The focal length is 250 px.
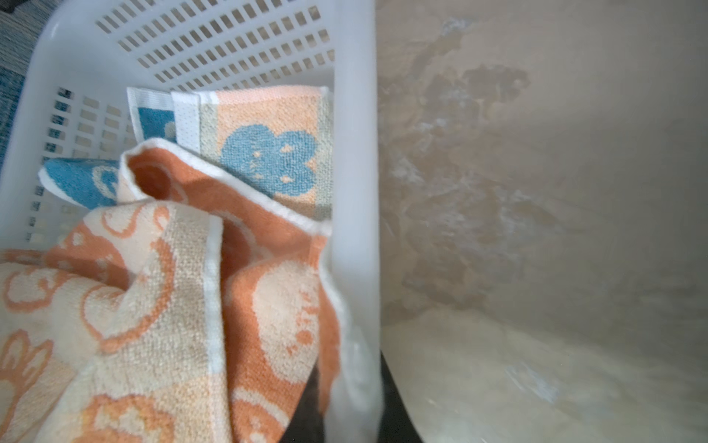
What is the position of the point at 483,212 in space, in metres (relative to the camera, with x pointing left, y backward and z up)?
(-0.081, -0.151, 0.003)

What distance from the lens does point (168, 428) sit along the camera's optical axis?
0.091 meters

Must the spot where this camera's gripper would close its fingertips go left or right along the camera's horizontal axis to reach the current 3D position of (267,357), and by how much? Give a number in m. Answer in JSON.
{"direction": "left", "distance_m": 0.032}

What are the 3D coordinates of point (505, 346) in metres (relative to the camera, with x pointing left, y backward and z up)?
(-0.085, -0.137, -0.066)

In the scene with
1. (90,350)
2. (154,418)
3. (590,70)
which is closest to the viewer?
(154,418)

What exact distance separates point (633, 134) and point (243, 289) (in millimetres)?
205

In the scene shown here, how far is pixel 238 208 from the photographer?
137mm

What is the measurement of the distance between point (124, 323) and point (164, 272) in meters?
0.022

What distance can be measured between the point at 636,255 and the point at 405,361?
0.426 ft

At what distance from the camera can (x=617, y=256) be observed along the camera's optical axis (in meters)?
0.125

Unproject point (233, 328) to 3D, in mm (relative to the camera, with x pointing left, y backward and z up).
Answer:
(48, -102, -42)

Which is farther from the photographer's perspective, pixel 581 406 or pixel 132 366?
pixel 581 406

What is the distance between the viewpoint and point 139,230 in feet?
0.420

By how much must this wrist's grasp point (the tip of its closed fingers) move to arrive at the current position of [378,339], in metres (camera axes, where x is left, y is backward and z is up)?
(-0.009, 0.022, 0.017)

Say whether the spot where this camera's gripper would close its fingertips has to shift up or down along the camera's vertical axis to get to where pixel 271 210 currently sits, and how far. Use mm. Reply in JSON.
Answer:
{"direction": "up", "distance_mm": 54}

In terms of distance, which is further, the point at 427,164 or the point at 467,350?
the point at 427,164

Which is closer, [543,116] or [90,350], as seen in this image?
[90,350]

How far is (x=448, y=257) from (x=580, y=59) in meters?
0.131

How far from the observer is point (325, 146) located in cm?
13.2

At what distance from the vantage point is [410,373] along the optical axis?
0.153 m

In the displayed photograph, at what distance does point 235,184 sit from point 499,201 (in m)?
0.153

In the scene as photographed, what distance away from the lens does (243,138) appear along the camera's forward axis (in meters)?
0.143

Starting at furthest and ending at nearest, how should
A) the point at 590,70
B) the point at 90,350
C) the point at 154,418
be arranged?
the point at 590,70 → the point at 90,350 → the point at 154,418

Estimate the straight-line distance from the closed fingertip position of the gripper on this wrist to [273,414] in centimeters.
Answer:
3.5

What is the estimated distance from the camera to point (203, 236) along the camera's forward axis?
0.109 m

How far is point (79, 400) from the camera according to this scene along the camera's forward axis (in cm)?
8.9
